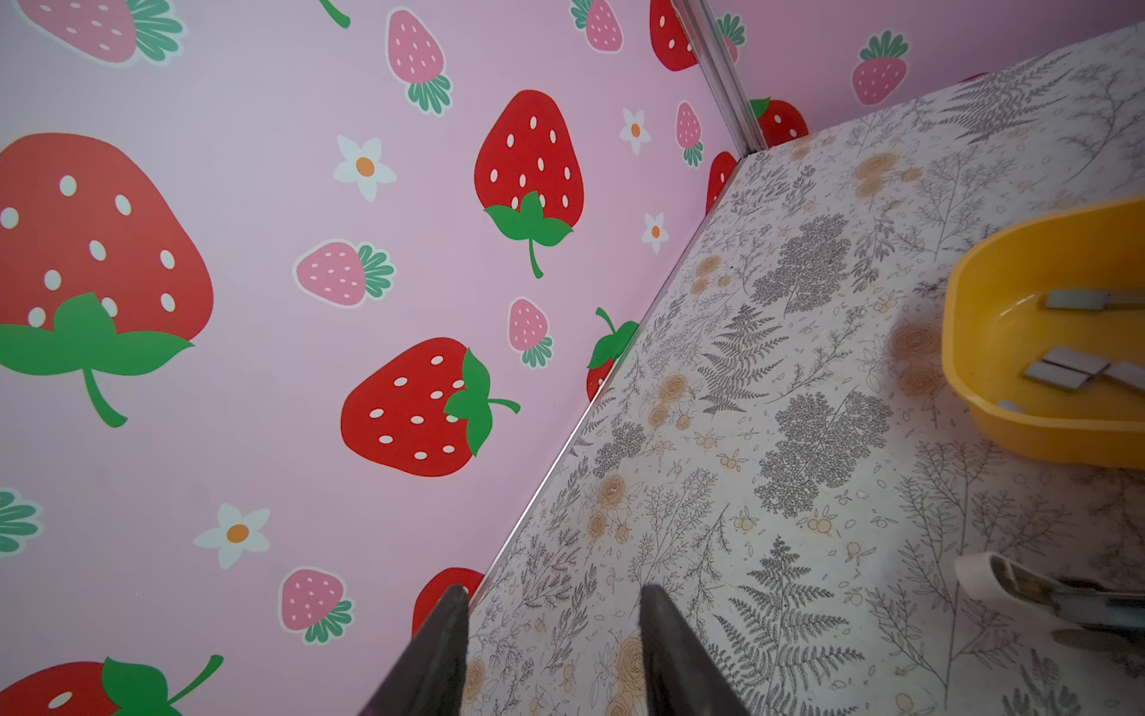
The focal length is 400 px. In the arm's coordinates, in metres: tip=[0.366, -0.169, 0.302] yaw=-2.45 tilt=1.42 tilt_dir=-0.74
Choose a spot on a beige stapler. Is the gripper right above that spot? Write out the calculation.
Beige stapler: pixel (1015, 589)
Spot straight below the gripper: below the image
Offset right in the image ≈ 0.104 m
Offset up in the image ≈ 0.053 m
Image right, in the arm's axes = (cos(yaw), sin(yaw)) = (cos(-2.45), sin(-2.45)) = (-0.770, -0.638)
Image up, in the arm's axes = (-sin(yaw), cos(yaw)) = (0.638, -0.770)
Move = offset right * image right + offset up * image up = 0.104 * (-0.770, -0.638) + 0.053 * (0.638, -0.770) = (-0.046, -0.107) m
New position = tip + move = (0.366, -0.169) + (-0.046, -0.107) = (0.320, -0.276) m
Distance to move = sqrt((-0.046)^2 + (-0.107)^2) = 0.116 m
Lined up (within 0.02 m)? 0.116 >= 0.02, so no
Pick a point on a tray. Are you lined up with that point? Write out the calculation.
Tray: pixel (966, 311)
Spot straight below the gripper: below the image
Offset right in the image ≈ 0.198 m
Offset up in the image ≈ 0.222 m
Image right, in the arm's axes = (cos(yaw), sin(yaw)) = (cos(-2.45), sin(-2.45)) = (-0.770, -0.638)
Image up, in the arm's axes = (-sin(yaw), cos(yaw)) = (0.638, -0.770)
Move = offset right * image right + offset up * image up = 0.198 * (-0.770, -0.638) + 0.222 * (0.638, -0.770) = (-0.011, -0.297) m
New position = tip + move = (0.366, -0.169) + (-0.011, -0.297) = (0.355, -0.466) m
Distance to move = sqrt((-0.011)^2 + (-0.297)^2) = 0.297 m
Lined up (within 0.02 m)? 0.297 >= 0.02, so no
